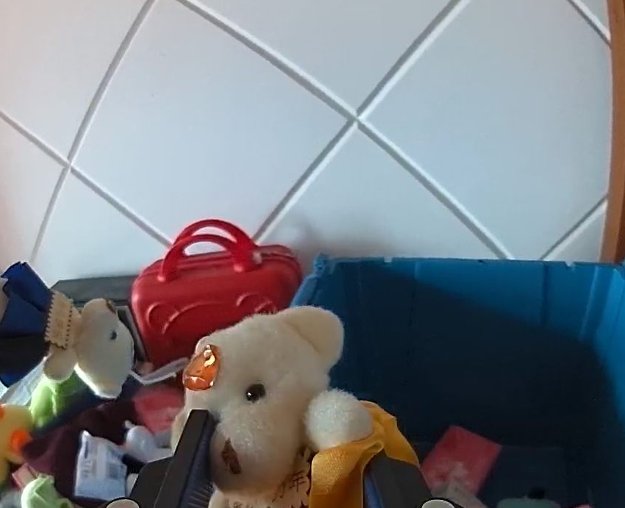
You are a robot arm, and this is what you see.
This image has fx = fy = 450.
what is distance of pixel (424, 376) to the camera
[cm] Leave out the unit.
59.5
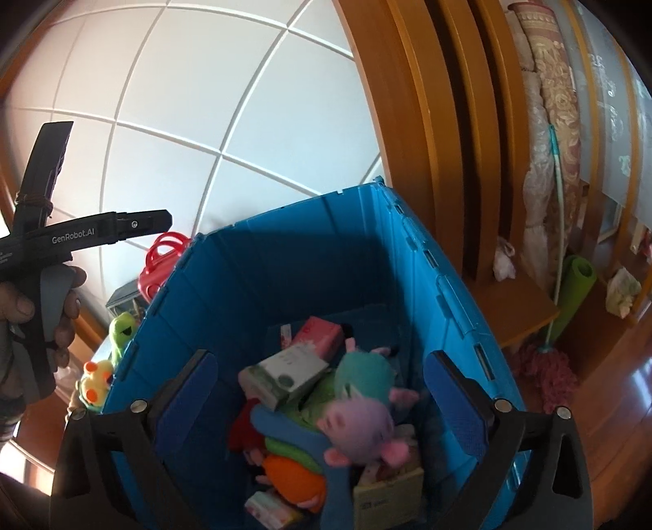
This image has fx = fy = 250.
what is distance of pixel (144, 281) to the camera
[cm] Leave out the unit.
63.7
